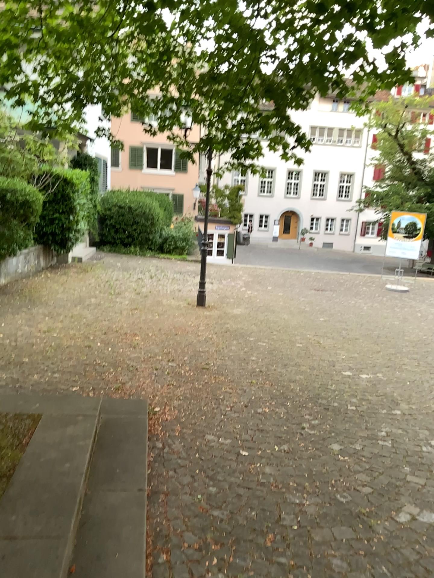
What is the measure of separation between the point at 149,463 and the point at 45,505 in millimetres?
1032

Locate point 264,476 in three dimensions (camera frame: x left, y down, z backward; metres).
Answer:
(-0.30, 1.21, -3.08)

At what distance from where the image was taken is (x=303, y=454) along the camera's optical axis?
3424 millimetres

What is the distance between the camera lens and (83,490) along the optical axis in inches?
96.2

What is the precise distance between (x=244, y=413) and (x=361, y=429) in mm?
969

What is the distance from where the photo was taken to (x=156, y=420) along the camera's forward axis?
3811 mm

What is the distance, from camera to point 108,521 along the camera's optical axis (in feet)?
7.73

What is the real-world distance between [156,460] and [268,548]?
1053 mm

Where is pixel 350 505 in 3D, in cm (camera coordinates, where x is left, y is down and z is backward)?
(-77, 128, -281)

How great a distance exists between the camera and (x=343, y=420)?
409cm

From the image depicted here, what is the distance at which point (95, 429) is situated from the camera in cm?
304

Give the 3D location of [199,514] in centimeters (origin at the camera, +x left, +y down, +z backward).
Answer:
(10, 124, -263)

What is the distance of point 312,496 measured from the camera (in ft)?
9.43

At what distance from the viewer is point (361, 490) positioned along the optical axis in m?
2.99

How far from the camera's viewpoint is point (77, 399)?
3400 mm
